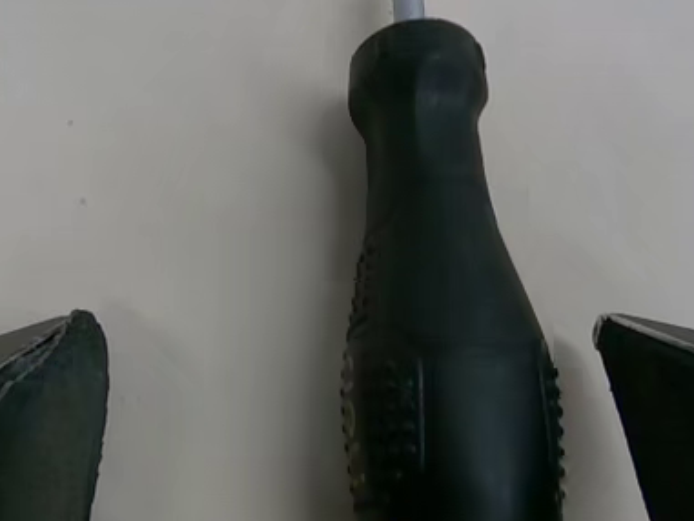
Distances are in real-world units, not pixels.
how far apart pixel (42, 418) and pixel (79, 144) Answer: 5.8 cm or so.
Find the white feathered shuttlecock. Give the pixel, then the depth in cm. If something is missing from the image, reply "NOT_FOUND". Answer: NOT_FOUND
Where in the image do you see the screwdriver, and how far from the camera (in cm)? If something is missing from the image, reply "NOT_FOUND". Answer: (447, 421), 8.1 cm
